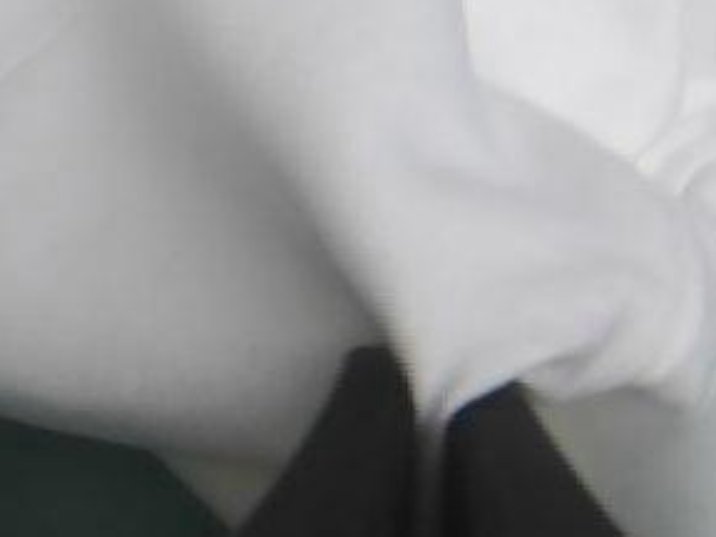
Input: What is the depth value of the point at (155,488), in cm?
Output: 24.7 cm
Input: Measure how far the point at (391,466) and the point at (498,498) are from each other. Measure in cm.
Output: 1.0 cm
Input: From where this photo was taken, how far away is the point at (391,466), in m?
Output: 0.098 m
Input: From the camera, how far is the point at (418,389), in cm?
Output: 11.0 cm
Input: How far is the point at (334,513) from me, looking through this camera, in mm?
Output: 90 mm
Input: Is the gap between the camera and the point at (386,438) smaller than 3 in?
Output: No
